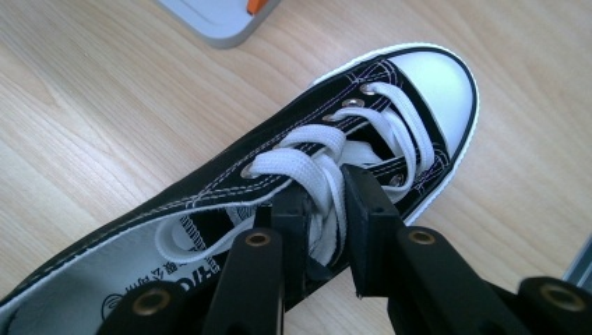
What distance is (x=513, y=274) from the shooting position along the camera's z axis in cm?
20.2

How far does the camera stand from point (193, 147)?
0.201m

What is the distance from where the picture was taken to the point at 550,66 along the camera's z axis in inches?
8.65

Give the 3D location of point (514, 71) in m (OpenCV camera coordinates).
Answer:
(0.158, -0.069, 0.218)

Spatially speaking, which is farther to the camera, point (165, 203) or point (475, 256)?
point (475, 256)

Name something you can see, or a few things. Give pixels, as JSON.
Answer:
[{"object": "insole", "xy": [81, 289]}]

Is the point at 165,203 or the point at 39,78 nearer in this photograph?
the point at 165,203

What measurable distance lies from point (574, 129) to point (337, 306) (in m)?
0.209

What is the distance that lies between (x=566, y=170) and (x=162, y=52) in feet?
0.961

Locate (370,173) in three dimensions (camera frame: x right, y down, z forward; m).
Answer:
(0.025, 0.002, 0.100)

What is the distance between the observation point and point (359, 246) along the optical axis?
0.081 m

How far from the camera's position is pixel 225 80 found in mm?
207

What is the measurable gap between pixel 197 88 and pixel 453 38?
18.5 centimetres

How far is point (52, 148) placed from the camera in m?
0.197

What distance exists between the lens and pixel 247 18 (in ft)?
0.658

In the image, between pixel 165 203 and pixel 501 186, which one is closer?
pixel 165 203

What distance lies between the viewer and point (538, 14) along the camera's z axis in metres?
0.223

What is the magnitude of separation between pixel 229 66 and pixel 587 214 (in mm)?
267
